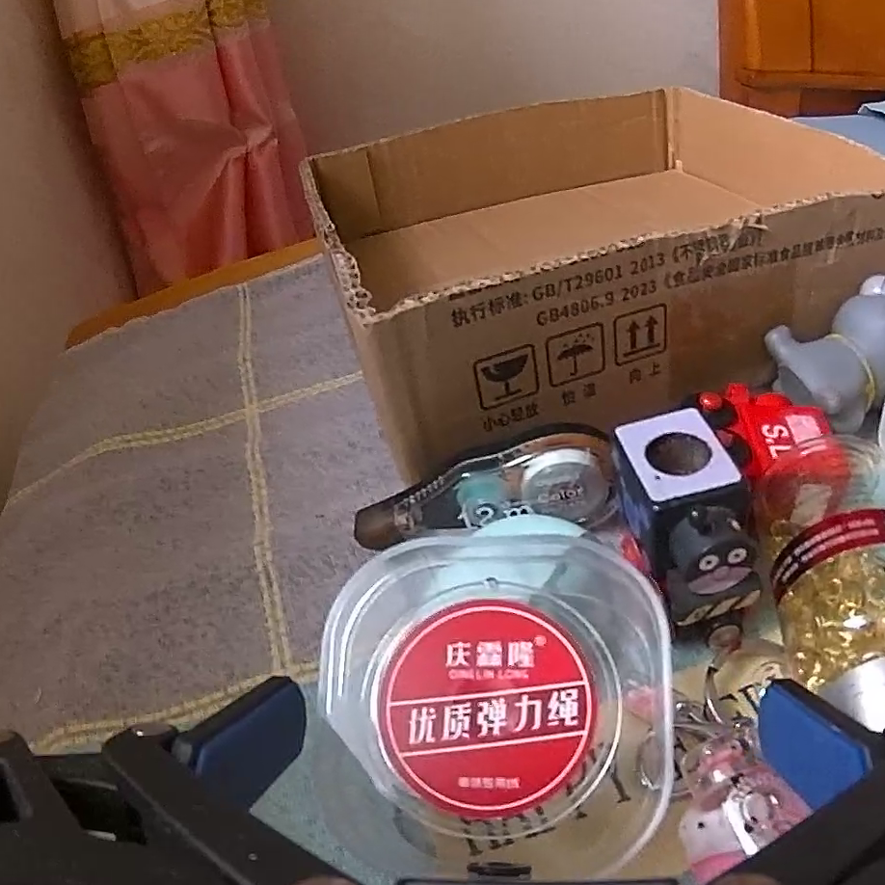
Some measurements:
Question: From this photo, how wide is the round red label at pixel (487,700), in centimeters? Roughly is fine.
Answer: 4 centimeters

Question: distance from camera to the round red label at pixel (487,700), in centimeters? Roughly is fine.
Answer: 14 centimeters

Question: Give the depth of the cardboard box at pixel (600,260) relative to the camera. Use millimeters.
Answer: 204 millimeters

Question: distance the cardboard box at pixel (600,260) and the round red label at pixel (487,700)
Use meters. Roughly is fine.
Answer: 0.13 meters

